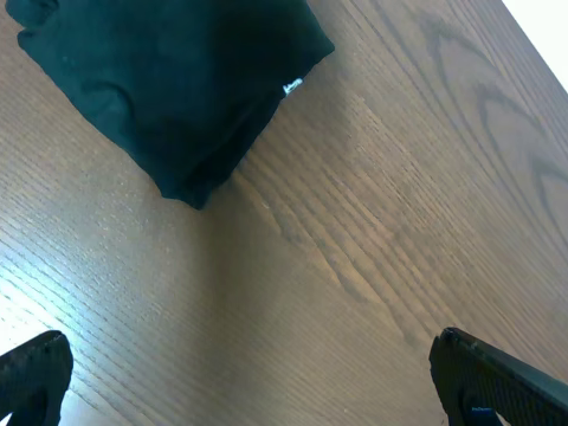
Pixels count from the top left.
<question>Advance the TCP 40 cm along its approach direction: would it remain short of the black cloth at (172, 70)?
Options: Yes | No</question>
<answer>No</answer>
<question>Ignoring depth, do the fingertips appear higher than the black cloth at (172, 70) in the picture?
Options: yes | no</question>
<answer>no</answer>
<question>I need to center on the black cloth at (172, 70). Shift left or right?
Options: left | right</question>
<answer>left</answer>
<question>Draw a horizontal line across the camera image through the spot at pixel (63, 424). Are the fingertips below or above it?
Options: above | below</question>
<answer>above</answer>
